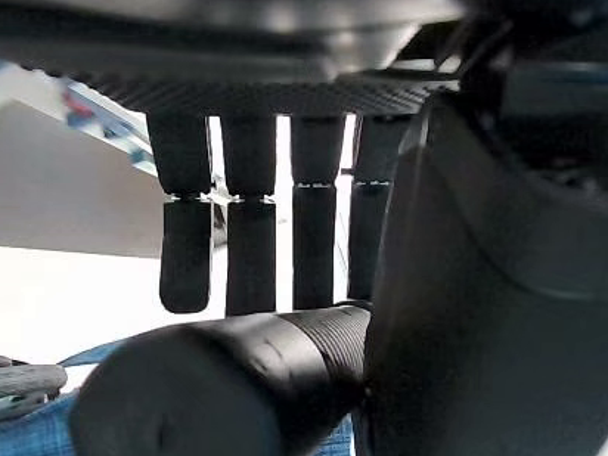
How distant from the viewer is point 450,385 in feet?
0.223

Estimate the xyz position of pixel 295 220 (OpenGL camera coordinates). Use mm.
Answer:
(-3, 2, -159)

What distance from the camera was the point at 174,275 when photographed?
0.150 m

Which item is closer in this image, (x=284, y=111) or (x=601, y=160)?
(x=601, y=160)

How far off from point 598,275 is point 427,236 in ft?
0.069

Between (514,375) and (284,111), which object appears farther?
(284,111)

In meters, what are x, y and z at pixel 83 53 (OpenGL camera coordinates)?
(-0.029, 0.023, -0.060)

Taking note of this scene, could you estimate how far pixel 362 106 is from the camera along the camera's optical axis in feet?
0.369

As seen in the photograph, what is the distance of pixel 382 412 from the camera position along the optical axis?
3.19 inches

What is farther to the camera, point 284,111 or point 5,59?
point 284,111

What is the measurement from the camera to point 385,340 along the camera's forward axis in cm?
7.9

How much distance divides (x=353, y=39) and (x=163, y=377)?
0.058 meters

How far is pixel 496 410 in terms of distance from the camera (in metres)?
0.066

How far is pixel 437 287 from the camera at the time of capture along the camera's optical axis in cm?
6.7

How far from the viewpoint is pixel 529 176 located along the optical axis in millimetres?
56

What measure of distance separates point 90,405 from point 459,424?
6.2 cm

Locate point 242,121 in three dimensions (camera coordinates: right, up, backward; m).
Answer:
(-0.019, 0.033, -0.140)

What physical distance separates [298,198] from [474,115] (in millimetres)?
99

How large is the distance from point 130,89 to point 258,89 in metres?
0.025

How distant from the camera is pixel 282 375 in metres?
0.078

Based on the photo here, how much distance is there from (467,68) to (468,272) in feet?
0.102
